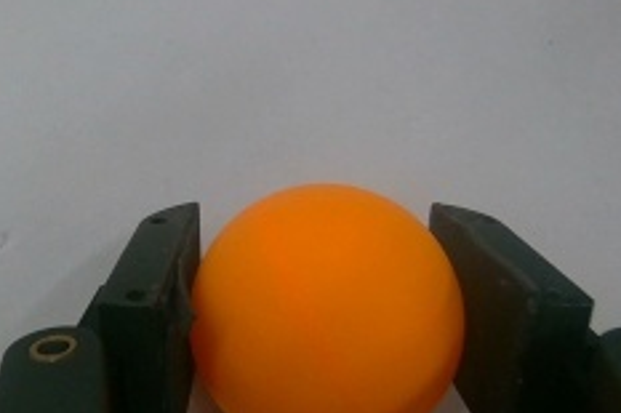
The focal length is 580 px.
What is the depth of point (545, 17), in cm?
15.2
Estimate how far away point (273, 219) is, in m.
0.073
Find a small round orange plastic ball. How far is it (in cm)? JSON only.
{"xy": [329, 305], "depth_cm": 6.6}
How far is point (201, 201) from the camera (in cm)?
12.1
